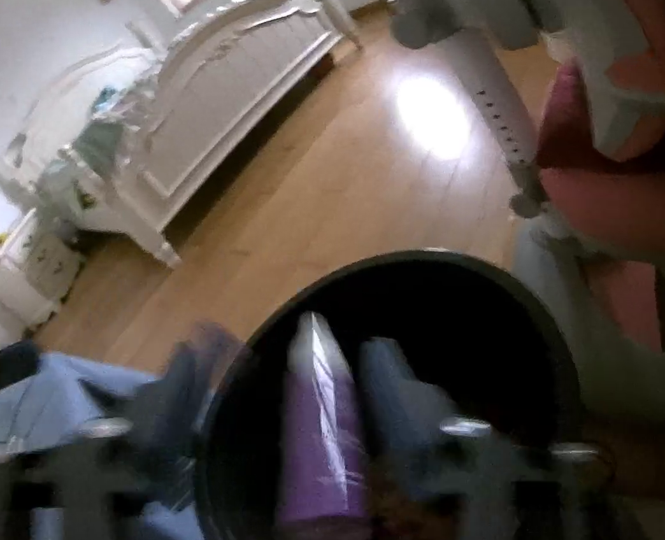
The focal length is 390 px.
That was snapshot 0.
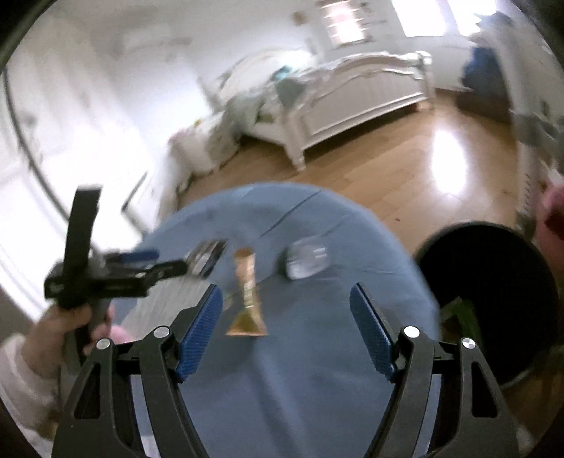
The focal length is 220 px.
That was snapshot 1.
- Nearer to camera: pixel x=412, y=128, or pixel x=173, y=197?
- Pixel x=412, y=128
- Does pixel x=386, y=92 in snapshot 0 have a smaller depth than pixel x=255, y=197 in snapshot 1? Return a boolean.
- False
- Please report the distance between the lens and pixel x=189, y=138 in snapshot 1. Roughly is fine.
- 2.3 metres
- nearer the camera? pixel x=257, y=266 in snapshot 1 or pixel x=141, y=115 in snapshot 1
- Pixel x=257, y=266 in snapshot 1
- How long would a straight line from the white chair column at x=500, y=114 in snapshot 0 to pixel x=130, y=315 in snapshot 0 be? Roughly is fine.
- 1.6 metres
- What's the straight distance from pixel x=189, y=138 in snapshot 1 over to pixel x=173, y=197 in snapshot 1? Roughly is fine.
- 0.7 metres
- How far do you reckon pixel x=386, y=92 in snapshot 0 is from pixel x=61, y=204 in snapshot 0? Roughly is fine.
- 2.3 metres
